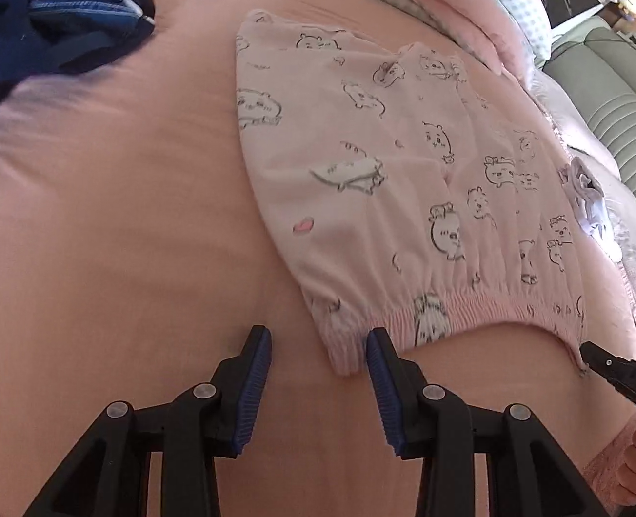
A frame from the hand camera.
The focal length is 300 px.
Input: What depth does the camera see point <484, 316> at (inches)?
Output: The depth is 6 inches.
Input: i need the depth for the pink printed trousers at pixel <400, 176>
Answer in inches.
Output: The camera is 6 inches from the pink printed trousers at pixel <400, 176>.
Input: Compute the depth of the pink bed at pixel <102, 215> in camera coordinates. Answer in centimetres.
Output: About 10 centimetres.
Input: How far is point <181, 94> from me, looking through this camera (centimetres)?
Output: 14 centimetres.
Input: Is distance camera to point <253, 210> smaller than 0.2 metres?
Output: Yes
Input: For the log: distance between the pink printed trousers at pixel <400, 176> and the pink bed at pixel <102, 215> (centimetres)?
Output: Approximately 15 centimetres.
